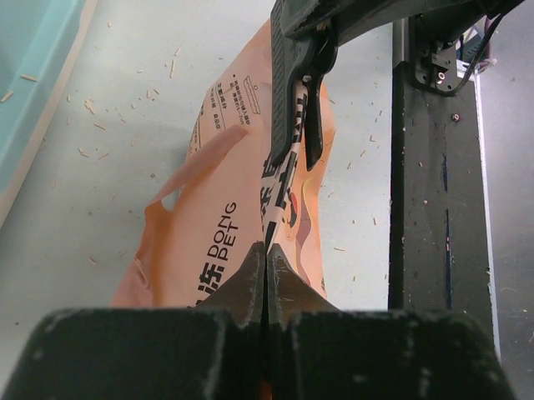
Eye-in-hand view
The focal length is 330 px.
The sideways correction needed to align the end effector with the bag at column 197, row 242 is 0.04 m to the left.
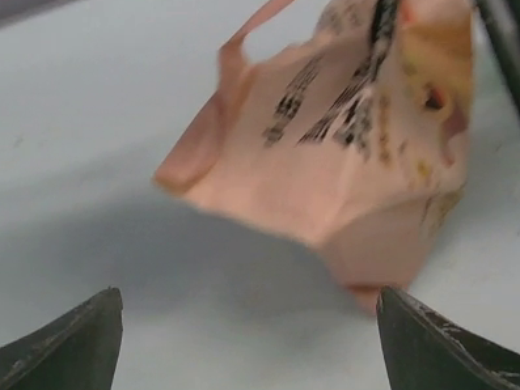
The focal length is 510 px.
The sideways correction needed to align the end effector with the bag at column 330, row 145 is 0.04 m to the right.
